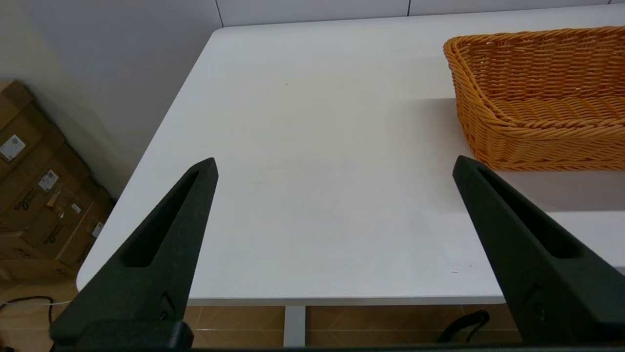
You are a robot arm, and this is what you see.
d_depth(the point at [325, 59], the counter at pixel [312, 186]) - 20.0cm
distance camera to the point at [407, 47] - 57.9cm
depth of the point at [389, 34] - 61.8cm
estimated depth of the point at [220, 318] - 93.0cm
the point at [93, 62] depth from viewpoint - 75.6cm
